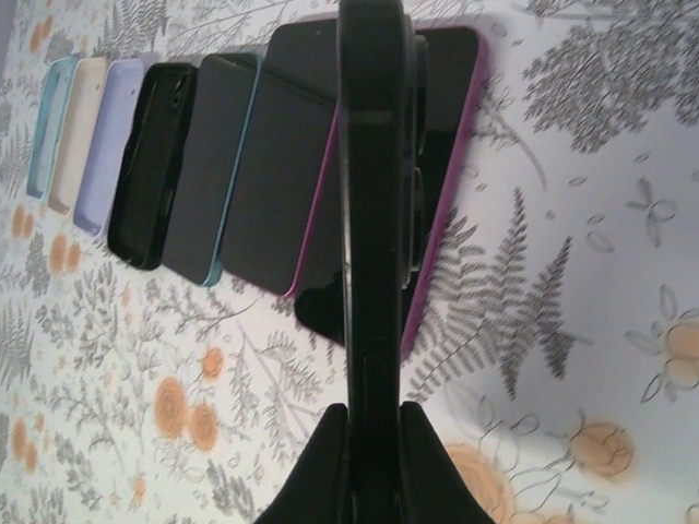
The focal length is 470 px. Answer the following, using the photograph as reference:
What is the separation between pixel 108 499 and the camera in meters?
0.357

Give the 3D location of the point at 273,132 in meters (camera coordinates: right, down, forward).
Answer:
(-0.042, -0.072, 0.265)

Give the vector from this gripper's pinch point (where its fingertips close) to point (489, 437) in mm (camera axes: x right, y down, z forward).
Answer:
(47, 31, 79)

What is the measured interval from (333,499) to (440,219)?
14.9 cm

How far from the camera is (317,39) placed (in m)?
0.248

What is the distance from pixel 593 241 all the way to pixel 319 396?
5.65 inches

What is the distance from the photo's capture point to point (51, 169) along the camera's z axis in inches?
19.90

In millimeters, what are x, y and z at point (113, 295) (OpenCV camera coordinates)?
(-193, 27, 391)

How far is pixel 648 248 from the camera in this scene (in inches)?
5.79

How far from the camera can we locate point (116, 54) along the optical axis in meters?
0.445

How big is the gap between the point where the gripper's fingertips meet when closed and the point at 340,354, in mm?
132

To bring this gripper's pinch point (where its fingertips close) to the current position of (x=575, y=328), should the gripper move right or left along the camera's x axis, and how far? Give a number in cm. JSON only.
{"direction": "right", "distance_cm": 7.2}

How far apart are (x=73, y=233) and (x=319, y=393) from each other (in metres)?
0.351

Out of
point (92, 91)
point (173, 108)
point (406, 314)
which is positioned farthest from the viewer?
point (92, 91)

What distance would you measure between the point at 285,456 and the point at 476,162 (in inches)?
6.81

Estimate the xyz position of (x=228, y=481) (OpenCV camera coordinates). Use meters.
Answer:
(-0.069, 0.126, 0.269)

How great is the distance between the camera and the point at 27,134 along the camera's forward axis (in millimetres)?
592

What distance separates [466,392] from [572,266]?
0.063 meters

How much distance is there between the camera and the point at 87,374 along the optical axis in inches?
15.89

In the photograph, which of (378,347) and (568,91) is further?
(568,91)

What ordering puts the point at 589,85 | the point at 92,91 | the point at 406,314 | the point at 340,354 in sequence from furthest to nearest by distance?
the point at 92,91 > the point at 340,354 > the point at 406,314 > the point at 589,85

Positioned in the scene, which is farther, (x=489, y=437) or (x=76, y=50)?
(x=76, y=50)

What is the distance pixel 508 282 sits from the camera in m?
0.176

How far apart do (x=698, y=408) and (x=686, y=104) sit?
0.095 metres

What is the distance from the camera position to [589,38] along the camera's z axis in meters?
0.167

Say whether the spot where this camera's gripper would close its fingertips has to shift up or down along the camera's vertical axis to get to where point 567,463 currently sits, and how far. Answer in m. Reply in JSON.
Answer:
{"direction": "down", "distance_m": 0.034}

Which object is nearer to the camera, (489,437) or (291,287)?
(489,437)
